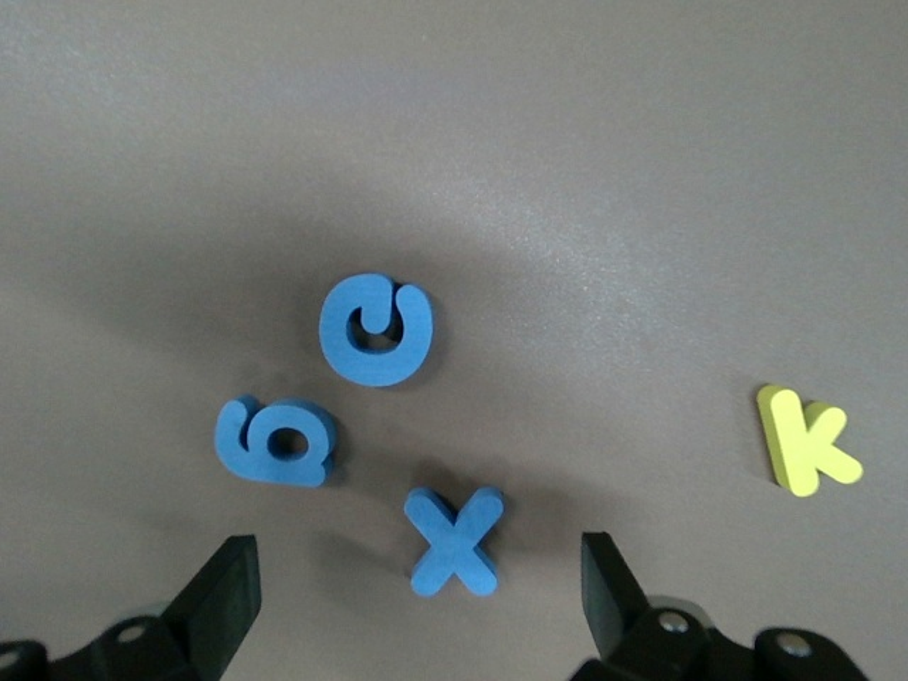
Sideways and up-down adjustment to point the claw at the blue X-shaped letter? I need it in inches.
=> 0.4 inches to the right; 0.1 inches up
